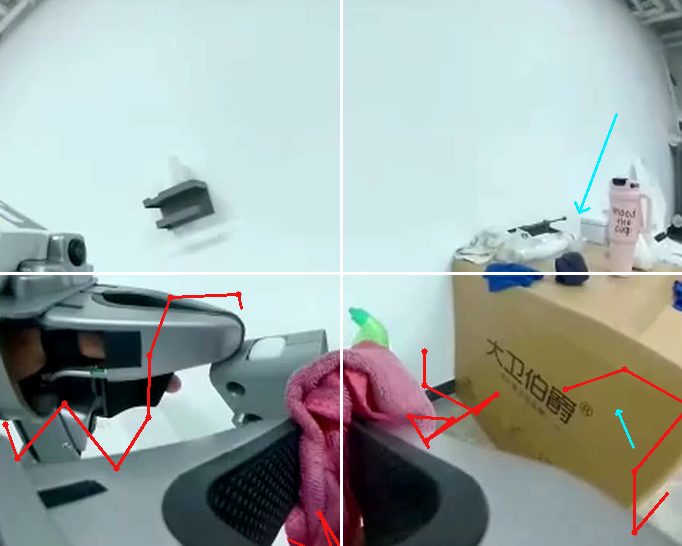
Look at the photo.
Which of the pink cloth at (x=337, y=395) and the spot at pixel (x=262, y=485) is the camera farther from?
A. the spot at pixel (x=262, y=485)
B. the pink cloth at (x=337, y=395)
B
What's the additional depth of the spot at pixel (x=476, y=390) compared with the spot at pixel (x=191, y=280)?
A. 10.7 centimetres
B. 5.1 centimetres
A
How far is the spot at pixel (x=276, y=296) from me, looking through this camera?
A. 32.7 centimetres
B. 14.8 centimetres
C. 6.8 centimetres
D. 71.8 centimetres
D
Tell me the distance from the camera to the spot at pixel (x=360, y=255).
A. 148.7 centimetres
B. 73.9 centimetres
B
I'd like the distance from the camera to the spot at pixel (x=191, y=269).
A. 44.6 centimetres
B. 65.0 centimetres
B
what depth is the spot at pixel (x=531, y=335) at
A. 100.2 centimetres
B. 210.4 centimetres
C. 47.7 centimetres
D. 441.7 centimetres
C
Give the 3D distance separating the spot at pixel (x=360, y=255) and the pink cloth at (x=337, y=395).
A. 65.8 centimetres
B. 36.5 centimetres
A
